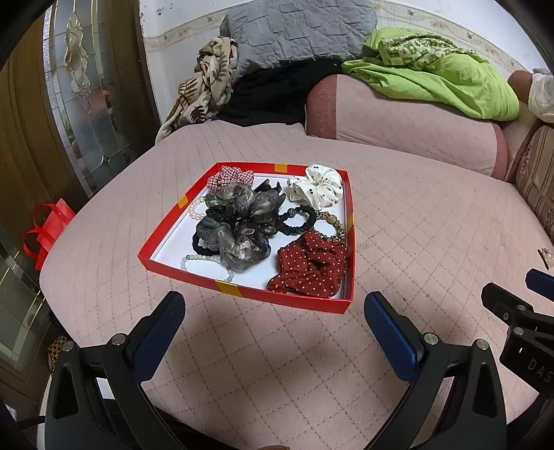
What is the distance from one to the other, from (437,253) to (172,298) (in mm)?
339

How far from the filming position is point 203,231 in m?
0.232

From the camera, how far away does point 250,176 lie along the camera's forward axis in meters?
0.366

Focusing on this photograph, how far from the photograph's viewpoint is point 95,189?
27.90 inches

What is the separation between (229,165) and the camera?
1.363 feet

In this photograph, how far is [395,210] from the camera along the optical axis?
1.082ft

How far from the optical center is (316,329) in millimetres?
197

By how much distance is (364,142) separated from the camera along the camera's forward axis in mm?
583

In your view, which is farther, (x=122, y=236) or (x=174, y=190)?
(x=174, y=190)

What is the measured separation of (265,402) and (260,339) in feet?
0.215

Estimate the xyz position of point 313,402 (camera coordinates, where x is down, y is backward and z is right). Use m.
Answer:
(0.153, -0.143, 0.034)

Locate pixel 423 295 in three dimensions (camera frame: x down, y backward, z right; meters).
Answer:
(0.080, -0.209, 0.185)

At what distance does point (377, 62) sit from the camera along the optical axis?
48.4 centimetres

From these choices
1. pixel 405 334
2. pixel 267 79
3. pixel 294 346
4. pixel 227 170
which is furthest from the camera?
pixel 267 79

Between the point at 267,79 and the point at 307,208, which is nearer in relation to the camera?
the point at 307,208

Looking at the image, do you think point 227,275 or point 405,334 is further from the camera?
point 227,275

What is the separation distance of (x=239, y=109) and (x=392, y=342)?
2.635 ft

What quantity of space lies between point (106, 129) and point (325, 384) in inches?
46.28

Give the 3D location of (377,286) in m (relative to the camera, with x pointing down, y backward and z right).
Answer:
(0.066, -0.228, 0.122)

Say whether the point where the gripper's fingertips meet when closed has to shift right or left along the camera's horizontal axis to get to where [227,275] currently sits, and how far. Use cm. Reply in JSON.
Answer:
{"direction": "left", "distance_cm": 5.7}

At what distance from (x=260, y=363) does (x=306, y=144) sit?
1.766 ft

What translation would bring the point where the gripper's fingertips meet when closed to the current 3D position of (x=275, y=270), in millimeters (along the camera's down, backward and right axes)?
(11, -120, 0)

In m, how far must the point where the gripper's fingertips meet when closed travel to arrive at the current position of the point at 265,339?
0.095

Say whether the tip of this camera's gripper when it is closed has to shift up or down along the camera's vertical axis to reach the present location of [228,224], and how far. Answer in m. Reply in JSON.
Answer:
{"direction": "up", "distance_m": 0.043}

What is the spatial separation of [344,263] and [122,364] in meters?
0.217

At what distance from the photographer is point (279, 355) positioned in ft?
0.588

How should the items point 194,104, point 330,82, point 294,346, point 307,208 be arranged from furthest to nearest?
point 194,104, point 330,82, point 307,208, point 294,346
